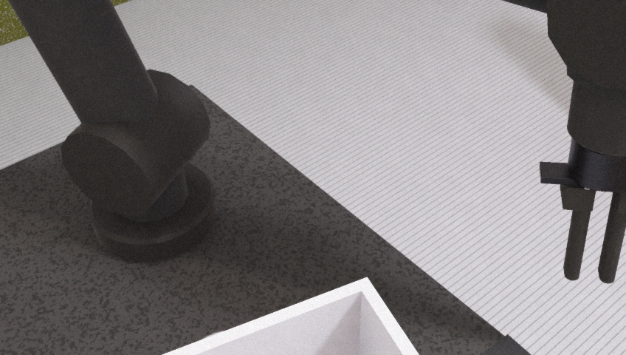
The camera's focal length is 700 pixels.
Q1. Find the distance between the spot at pixel (x=125, y=299) and the camera. (Unit: mm) Just the number.
A1. 727

Q2. nearer the camera? the spot at pixel (x=449, y=345) or the spot at pixel (x=410, y=82)
A2. spot at pixel (x=449, y=345)

Q3. Find the distance between the spot at pixel (x=428, y=191) and the spot at pixel (x=449, y=345). (Unit: mm) Just the number.
A3. 1555

Q4. What's the camera depth reading for the spot at pixel (x=428, y=191)? (Unit: mm) Just the number.
A4. 2210

Q5. depth of the spot at pixel (x=215, y=119)
(Unit: mm) Just the number.
A5. 952

Q6. Camera distance of the spot at pixel (x=165, y=253)? (Unit: mm) Just the number.
A6. 756

Q7. Guess how far the spot at pixel (x=87, y=89) is from the lens. (Unit: mm) Just the number.
A7. 657

